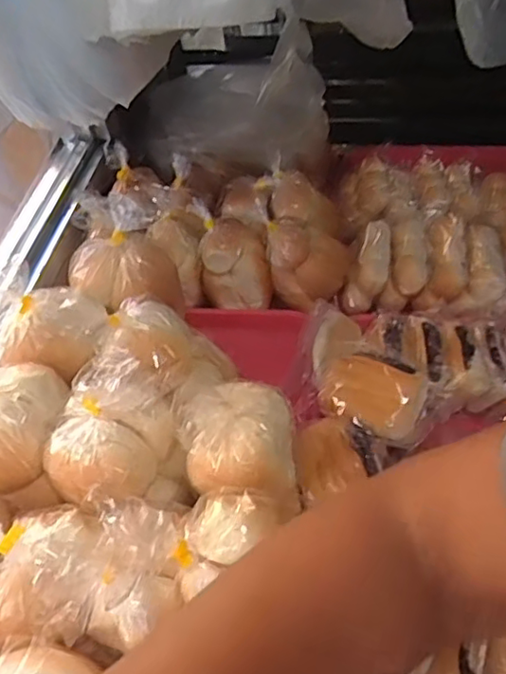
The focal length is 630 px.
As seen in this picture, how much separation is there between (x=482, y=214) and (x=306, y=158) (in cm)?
26.3

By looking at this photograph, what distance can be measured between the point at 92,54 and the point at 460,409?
485 mm

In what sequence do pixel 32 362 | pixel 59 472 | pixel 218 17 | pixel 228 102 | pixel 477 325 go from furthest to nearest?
pixel 228 102 → pixel 477 325 → pixel 32 362 → pixel 59 472 → pixel 218 17

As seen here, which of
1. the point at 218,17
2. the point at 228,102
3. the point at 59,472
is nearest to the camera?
the point at 218,17

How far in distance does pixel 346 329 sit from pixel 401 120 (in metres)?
0.74

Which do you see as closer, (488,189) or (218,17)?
(218,17)

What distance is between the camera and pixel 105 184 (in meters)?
0.84

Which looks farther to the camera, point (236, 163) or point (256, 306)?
point (236, 163)

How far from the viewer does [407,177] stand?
33.38 inches

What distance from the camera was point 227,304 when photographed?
780 mm

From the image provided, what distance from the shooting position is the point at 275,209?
2.579 ft

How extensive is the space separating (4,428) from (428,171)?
0.62 m

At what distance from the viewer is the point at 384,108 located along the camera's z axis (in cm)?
123.5

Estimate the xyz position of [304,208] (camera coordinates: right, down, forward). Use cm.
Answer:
(6.5, -16.1, 78.1)

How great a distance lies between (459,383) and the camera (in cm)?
59.8

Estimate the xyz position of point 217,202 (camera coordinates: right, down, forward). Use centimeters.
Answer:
(-4.4, -17.1, 79.9)

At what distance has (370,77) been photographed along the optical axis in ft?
3.83

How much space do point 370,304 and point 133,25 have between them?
0.42 meters

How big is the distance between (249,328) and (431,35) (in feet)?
2.24

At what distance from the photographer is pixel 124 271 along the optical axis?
0.66m

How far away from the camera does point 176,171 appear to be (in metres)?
0.80

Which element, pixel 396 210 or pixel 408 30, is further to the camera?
pixel 396 210

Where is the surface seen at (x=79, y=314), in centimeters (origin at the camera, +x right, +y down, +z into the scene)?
(-16.2, -2.2, 60.4)
